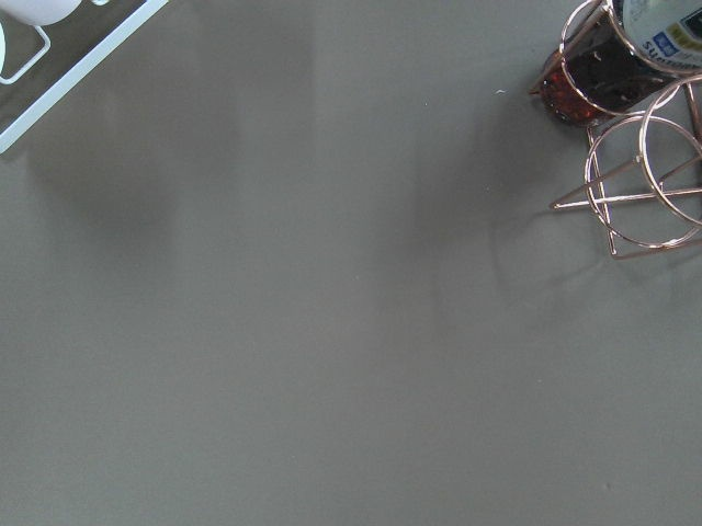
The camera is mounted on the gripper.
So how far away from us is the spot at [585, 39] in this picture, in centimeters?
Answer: 32.3 centimeters
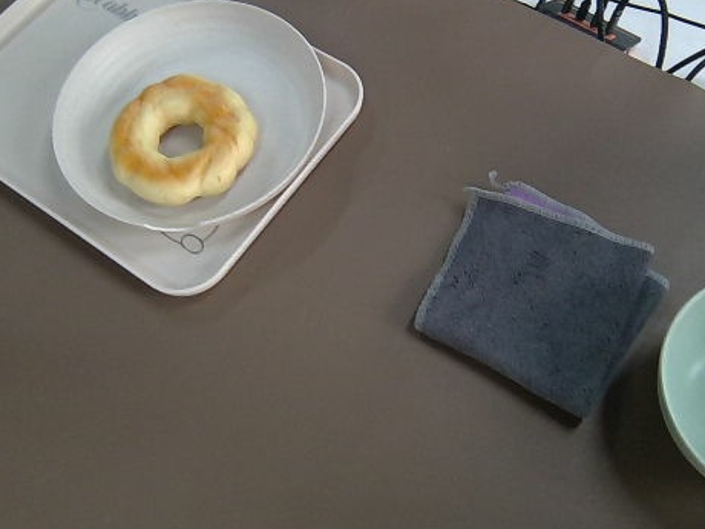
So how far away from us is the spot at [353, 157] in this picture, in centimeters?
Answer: 52.2 centimeters
